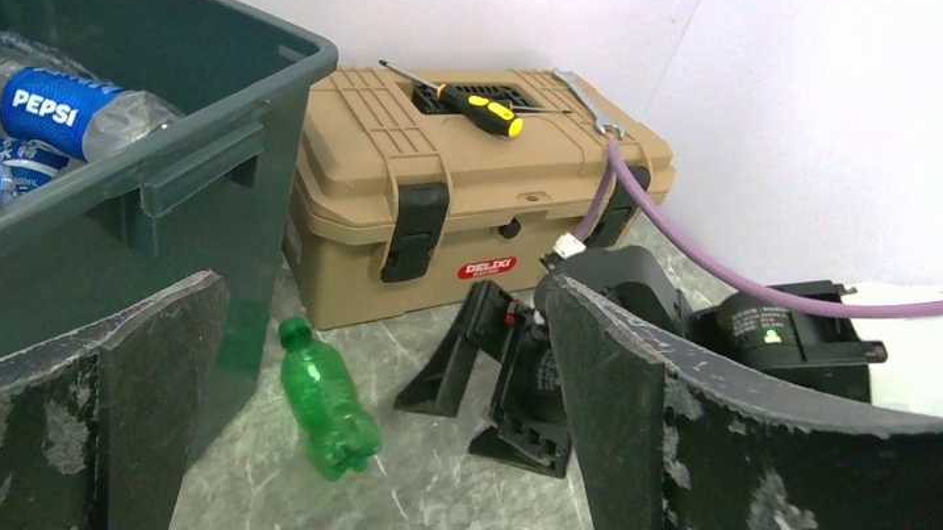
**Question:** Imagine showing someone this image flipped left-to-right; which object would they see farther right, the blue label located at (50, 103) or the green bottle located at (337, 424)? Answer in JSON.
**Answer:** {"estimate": "the blue label"}

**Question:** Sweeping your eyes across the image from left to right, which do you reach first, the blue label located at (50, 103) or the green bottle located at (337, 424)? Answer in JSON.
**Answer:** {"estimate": "the blue label"}

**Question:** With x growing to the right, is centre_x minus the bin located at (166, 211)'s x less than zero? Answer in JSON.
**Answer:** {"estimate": "no"}

